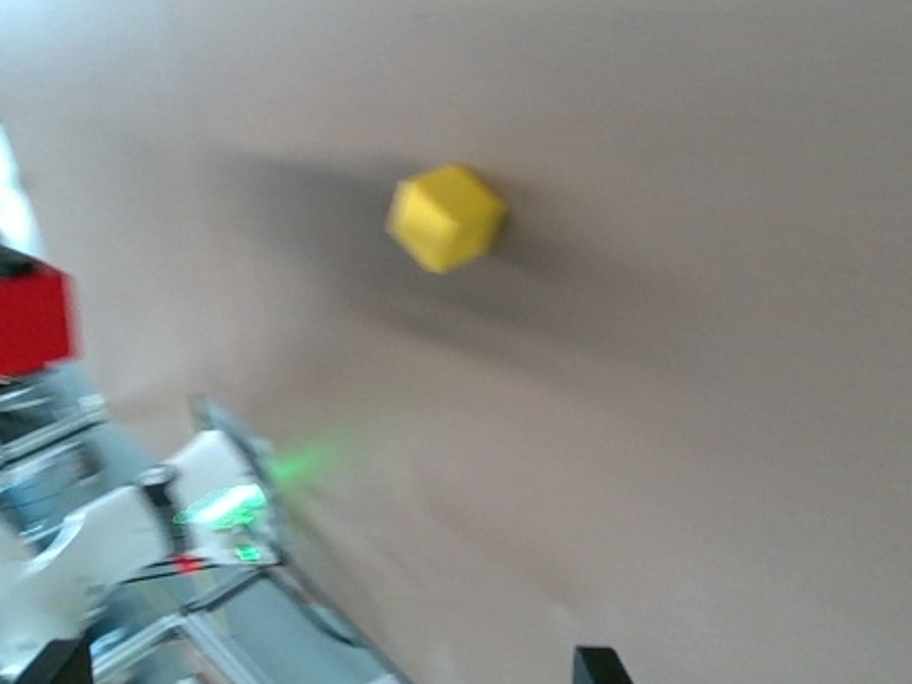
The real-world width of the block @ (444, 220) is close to 8 centimetres.
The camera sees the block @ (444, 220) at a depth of 54 centimetres.
